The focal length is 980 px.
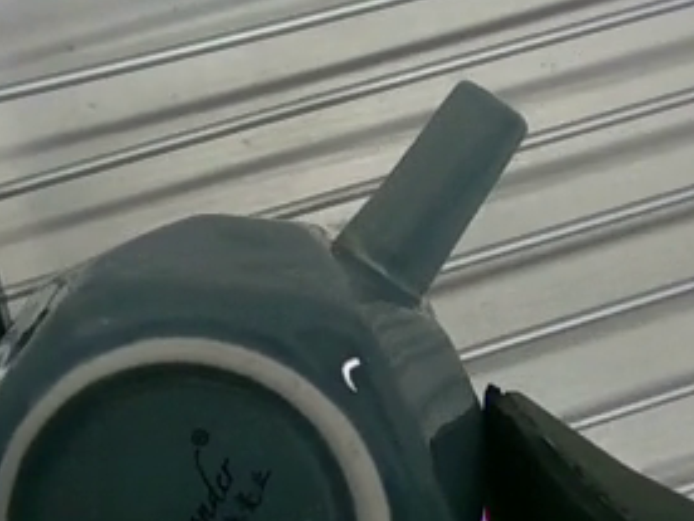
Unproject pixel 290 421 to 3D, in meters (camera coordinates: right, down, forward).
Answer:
(-0.007, 0.020, 0.123)

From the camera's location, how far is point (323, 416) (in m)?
0.122

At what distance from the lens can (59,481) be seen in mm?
120

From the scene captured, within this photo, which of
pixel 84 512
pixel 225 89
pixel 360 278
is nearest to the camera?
pixel 84 512

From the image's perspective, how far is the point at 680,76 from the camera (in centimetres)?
30.7

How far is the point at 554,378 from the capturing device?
0.294 m

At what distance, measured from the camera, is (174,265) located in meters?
0.134

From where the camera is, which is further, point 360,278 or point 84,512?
point 360,278

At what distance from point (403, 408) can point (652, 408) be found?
191 mm

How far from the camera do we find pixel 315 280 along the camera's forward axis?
134 mm

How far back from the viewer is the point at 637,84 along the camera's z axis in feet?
0.999

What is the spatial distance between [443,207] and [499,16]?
0.162 meters

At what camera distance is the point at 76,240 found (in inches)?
10.81

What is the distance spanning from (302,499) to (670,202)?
0.214m

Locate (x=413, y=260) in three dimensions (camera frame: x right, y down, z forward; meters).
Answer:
(0.010, 0.000, 0.150)

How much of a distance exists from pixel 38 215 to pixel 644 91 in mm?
183

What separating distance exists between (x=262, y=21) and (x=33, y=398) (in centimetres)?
18.6

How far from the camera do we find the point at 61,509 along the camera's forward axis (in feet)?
0.388

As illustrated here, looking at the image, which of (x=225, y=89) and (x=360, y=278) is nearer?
(x=360, y=278)

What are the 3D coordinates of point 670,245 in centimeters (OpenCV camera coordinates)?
(9.6, -0.4, 30.2)

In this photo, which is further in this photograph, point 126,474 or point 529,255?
point 529,255

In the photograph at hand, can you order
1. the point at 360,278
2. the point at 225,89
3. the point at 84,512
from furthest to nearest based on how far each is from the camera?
the point at 225,89, the point at 360,278, the point at 84,512

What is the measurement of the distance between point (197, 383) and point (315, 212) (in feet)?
0.544
